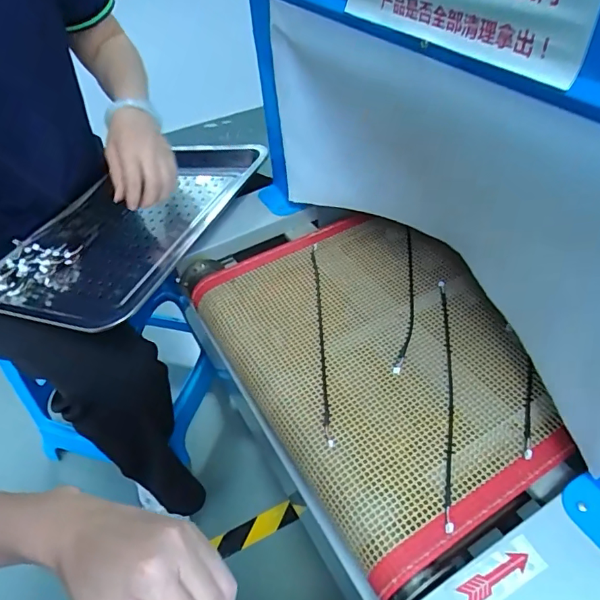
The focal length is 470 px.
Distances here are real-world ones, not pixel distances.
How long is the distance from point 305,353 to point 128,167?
34.1 centimetres

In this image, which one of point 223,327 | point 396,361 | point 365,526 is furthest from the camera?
point 223,327

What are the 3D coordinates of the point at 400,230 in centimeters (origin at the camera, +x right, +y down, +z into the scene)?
(13.2, -9.2, 62.3)

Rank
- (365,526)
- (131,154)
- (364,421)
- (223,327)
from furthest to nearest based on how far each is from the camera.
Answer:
(131,154) → (223,327) → (364,421) → (365,526)

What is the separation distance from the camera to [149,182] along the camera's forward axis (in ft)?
2.04

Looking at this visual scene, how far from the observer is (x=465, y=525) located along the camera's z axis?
1.206ft

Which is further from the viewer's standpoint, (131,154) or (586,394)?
(131,154)

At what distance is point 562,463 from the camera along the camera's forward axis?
409 millimetres

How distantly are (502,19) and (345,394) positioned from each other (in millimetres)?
326

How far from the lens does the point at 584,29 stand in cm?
24.6

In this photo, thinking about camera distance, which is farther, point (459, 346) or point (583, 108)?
point (459, 346)

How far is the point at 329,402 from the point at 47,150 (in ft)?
1.84

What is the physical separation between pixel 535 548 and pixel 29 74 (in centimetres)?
78.6

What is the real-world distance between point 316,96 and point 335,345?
0.28 meters

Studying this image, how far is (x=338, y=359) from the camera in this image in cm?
49.4

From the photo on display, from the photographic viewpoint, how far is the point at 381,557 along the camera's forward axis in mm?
366

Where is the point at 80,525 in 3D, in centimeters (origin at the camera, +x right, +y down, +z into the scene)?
(-12.4, 12.7, 26.6)

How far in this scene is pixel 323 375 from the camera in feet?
1.58

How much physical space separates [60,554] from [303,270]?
1.312 feet

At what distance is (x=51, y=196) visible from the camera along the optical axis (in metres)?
0.73

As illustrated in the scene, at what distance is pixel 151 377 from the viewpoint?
0.66m

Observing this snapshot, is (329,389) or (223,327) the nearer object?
(329,389)

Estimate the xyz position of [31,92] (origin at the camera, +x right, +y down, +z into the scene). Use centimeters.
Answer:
(-36.6, -28.3, 64.6)
